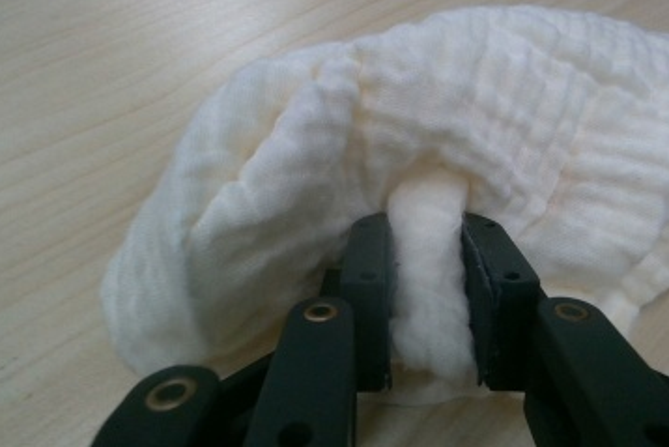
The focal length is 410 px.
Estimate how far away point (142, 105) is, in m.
0.14
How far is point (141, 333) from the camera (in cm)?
8.1
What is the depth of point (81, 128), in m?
0.14
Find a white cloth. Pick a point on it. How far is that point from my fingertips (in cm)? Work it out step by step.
Where the fingertips would meet: at (421, 245), depth ≈ 11.2 cm
White cloth: at (511, 139), depth ≈ 9.8 cm
Forward = object depth − fingertip depth = 9.8 − 11.2 = -1.4 cm
Right of the fingertips ≈ 2.0 cm
Down from the fingertips ≈ -2.7 cm
Total distance = √(forward² + right² + down²) = √((-1.4)² + 2.0² + (-2.7)²) = 3.6 cm
